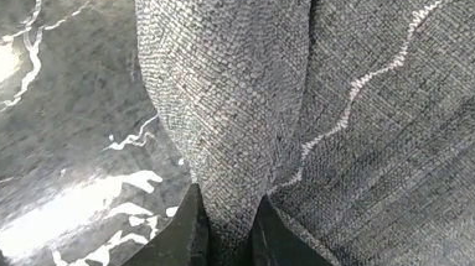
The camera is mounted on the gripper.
Test item: indicate whether the point at (430, 81) is located left or right of the gripper. The answer is right.
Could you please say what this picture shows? It shows a close-up of dark grey woven fabric bunched up between the dark tips of a gripper, over a shiny dark surface with pale veins.
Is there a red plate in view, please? No, there is no red plate in view.
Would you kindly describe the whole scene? A piece of grey textured cloth fills the middle and right of the view, with a raised fold running down to two dark gripper tips at the bottom. On the left is a glossy, dark, marble-like surface with whitish veins and bright reflections. A pale, jagged line also runs across the cloth.
